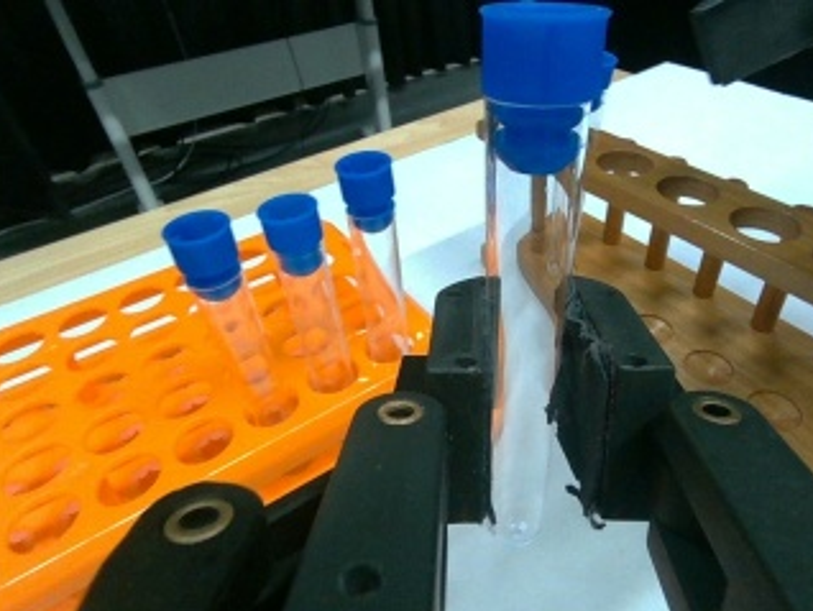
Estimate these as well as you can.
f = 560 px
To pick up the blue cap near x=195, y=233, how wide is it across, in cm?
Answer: 1.5 cm
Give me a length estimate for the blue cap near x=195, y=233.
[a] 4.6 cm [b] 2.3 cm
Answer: b
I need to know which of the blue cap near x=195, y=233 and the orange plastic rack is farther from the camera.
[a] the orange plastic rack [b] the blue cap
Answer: a
